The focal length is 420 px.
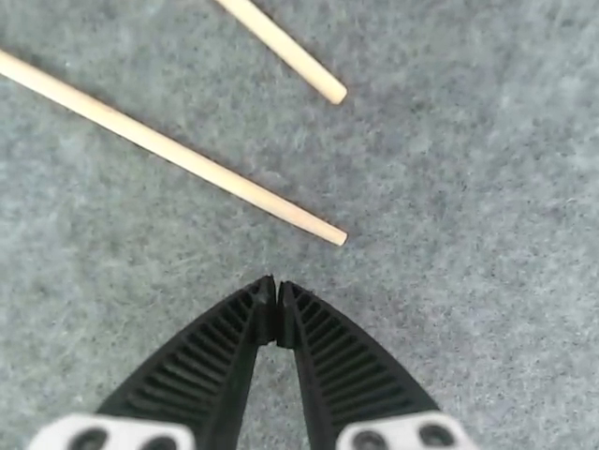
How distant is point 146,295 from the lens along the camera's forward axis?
5.17 inches

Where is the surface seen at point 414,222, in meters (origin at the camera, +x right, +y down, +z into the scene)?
(0.038, 0.000, 0.138)

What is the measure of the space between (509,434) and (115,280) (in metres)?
0.148

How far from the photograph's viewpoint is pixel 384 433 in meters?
0.072

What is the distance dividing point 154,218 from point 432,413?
0.299 ft

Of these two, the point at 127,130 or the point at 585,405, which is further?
the point at 585,405

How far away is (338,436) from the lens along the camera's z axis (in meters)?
0.075

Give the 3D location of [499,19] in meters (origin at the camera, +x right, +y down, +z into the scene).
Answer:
(0.062, -0.062, 0.131)

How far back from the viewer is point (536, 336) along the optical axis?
0.151 metres

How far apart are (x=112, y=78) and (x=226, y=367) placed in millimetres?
85

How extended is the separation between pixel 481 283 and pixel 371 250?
0.041 m

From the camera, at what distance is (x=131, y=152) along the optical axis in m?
0.124

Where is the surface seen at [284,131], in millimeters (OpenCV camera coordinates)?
(-3, -27, 128)

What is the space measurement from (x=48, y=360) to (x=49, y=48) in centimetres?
9.1

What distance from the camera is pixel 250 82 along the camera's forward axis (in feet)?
0.410

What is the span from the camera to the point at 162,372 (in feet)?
0.295

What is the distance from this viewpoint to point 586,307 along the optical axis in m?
0.151

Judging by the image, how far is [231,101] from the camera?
0.125 m

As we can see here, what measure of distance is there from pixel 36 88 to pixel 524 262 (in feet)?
0.522

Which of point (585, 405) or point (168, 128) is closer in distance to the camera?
point (168, 128)
